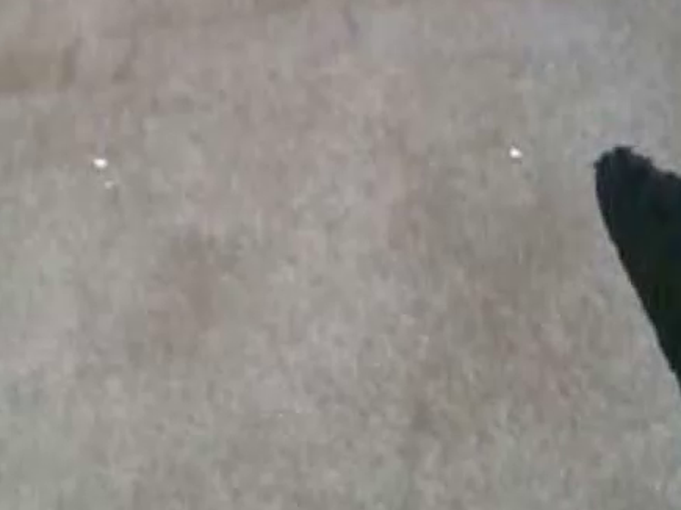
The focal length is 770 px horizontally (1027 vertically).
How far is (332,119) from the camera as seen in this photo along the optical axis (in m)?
0.541

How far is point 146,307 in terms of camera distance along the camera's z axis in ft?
1.513

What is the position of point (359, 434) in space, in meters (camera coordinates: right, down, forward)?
(0.008, 0.068, 0.401)

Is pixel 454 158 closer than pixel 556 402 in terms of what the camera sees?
No

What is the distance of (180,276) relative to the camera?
47.4 centimetres

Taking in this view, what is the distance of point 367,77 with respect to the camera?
1.851 ft

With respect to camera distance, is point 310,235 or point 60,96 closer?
point 310,235

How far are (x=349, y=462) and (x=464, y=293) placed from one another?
103mm

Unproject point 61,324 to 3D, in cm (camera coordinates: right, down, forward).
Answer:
(-17.3, 3.3, 46.0)

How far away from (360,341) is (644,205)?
1.050ft

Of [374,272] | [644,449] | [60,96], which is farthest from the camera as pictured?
[60,96]

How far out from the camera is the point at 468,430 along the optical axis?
0.398m

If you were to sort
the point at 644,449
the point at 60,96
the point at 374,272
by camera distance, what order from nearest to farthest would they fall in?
1. the point at 644,449
2. the point at 374,272
3. the point at 60,96

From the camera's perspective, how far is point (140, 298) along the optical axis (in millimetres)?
467

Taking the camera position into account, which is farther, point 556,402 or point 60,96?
point 60,96

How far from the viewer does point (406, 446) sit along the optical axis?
39.5cm

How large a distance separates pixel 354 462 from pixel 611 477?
0.381 feet

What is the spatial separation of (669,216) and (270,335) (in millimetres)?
341

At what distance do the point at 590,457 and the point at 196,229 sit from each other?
0.821 ft

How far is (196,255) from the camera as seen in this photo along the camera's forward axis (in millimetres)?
483

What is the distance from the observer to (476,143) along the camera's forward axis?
0.513 metres

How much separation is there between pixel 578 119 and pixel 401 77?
120 mm

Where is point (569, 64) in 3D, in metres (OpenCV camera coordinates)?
(0.154, -0.099, 0.547)
